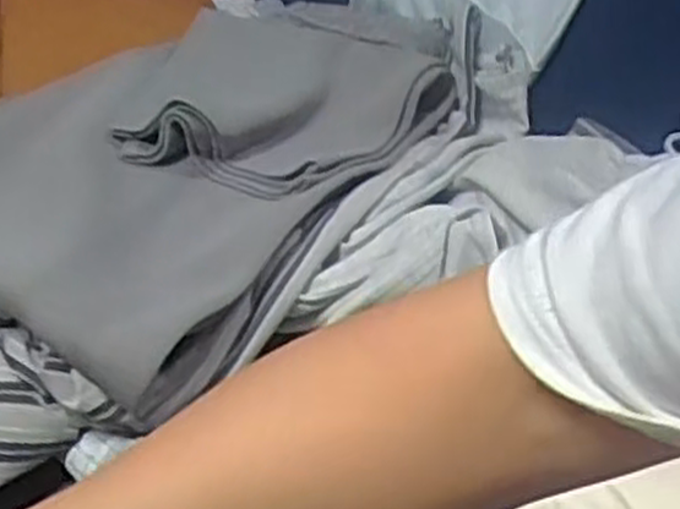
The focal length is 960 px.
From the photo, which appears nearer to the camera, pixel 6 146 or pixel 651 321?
pixel 651 321

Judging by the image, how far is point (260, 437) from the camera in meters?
0.282

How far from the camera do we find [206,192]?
71.0 cm

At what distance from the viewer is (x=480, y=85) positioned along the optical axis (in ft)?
2.496

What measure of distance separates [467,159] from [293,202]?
13.4 centimetres

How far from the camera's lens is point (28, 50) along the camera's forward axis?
0.986 m

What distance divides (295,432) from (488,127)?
19.52 inches

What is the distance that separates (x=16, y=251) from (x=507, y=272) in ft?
1.436

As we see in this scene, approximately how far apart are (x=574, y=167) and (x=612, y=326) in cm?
41.5

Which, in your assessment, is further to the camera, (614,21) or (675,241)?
(614,21)

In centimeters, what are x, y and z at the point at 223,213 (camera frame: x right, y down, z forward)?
(-8.3, -3.0, 68.8)

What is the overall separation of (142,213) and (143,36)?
351mm

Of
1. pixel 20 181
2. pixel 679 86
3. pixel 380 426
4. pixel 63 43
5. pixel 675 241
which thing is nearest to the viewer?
pixel 675 241

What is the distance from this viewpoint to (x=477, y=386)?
0.921 ft

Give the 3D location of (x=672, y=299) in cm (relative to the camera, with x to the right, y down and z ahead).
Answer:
(8.5, 1.1, 24.2)

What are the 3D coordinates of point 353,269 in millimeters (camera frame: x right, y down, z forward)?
(9, 10, 622)

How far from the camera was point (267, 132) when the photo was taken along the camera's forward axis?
0.742 metres

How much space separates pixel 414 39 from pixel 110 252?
1.085ft

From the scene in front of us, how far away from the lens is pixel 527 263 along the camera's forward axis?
282 millimetres

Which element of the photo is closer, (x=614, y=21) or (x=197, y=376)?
(x=197, y=376)

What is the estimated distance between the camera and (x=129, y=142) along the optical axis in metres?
0.723

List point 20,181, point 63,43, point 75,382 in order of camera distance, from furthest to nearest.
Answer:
point 63,43
point 20,181
point 75,382

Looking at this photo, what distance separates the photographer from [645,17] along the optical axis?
716 mm
